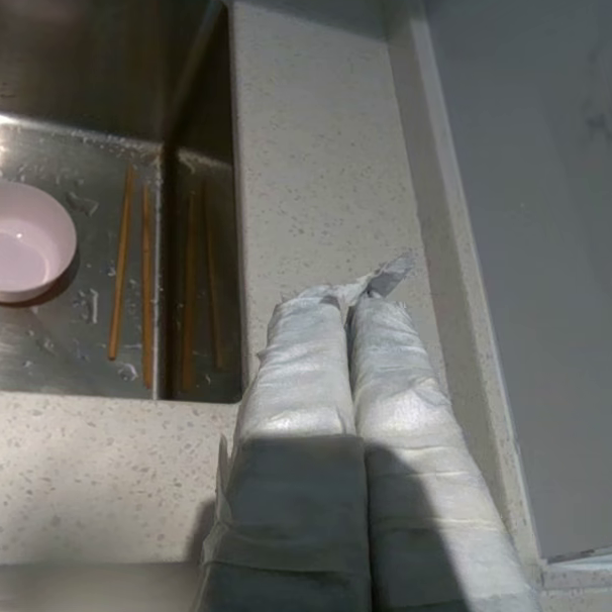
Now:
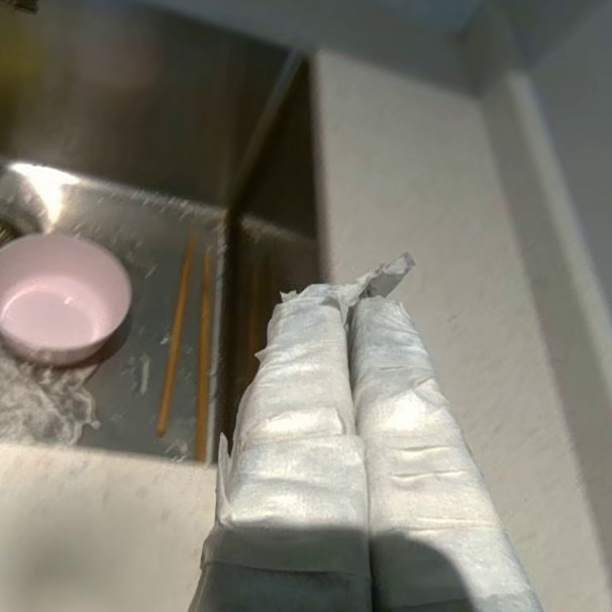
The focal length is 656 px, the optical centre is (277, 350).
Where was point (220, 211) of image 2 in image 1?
[156, 146]
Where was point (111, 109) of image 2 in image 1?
[44, 56]
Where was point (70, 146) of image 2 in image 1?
[7, 90]
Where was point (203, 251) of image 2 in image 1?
[142, 186]
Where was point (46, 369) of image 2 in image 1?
[5, 306]
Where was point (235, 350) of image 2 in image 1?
[175, 279]
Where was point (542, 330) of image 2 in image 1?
[427, 267]
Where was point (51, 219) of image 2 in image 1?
out of view
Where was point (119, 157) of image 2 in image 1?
[56, 99]
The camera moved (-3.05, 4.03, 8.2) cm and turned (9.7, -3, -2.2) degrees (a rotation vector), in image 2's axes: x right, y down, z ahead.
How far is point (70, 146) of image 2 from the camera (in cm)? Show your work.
Match in image 1: (7, 90)
Lens distortion: small
With the camera's turn undone = (7, 90) rotated by (-9.7, 3, 2.2) degrees = (66, 206)
Disparity in y = 206 - 146 = 60 px
Pixels from centre = 206 - 350 = -144 px
Depth = (focal length * move down - pixels from centre * move ahead) / disparity = (656 * 4.03 - (-144) * 8.2) / 60 = (2643.68 - (-1180.8)) / 60 = 3824.48 / 60 = 63.7 cm
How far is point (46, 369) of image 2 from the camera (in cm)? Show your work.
Match in image 1: (5, 306)
Lens distortion: small
With the camera's turn undone = (5, 306) rotated by (-9.7, 3, 2.2) degrees = (44, 408)
Disparity in y = 408 - 369 = 39 px
Pixels from centre = 408 - 350 = 58 px
Depth = (focal length * move down - pixels from centre * move ahead) / disparity = (656 * 4.03 - 58 * 8.2) / 39 = (2643.68 - 475.6) / 39 = 2168.08 / 39 = 55.6 cm
